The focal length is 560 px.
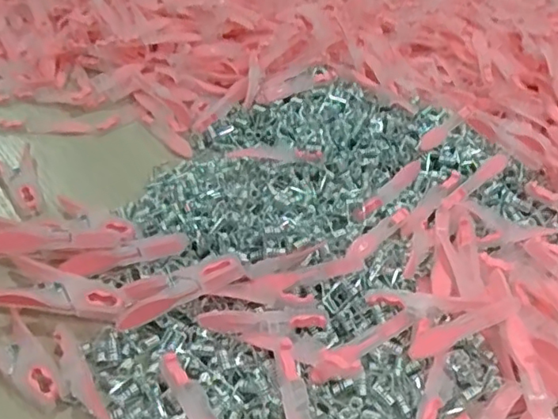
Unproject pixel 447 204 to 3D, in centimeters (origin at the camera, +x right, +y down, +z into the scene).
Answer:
(13.2, -0.4, 42.6)

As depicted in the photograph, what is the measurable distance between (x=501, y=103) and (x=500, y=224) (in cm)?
17.1

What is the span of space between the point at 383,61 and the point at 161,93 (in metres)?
0.212

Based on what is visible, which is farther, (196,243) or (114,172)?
(114,172)

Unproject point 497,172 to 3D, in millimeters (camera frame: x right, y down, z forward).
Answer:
(179, -31, 441)

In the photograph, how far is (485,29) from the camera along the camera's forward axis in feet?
1.919

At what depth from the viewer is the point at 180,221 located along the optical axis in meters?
0.408

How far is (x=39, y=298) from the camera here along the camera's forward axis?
1.169 feet

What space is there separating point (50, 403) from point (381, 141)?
30.1cm

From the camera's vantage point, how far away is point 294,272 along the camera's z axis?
0.369 meters

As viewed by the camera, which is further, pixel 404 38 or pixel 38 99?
pixel 404 38

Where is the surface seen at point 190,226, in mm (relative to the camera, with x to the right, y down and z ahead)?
(-61, 10, 403)

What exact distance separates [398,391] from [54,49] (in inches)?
17.02

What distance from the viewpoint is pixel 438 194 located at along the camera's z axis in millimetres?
438

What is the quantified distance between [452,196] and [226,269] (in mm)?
191

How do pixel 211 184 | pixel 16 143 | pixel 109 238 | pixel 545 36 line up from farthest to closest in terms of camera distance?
pixel 545 36 > pixel 16 143 > pixel 211 184 > pixel 109 238

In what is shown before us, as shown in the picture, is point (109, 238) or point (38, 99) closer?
point (109, 238)

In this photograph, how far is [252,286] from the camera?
368mm

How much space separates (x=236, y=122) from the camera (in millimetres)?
491

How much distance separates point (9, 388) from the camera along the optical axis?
1.106 feet

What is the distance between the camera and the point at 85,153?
1.583 feet

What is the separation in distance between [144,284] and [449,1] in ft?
1.622

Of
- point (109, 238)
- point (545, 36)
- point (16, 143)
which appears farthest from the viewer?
point (545, 36)
